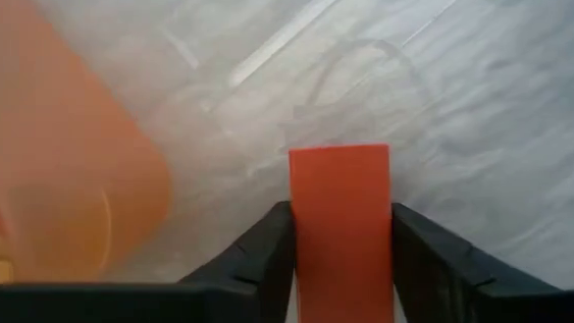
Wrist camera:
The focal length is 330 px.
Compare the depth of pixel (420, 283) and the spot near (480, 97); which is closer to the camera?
pixel (420, 283)
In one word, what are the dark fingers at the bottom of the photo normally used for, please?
Gripping
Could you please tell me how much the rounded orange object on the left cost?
I'm sorry, but the photo can't show how much the orange object cost.
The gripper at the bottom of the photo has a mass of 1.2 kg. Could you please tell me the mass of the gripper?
It is 1.2 kg.
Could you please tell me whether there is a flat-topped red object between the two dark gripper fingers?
Yes, there is a flat-topped red object between the dark fingers.
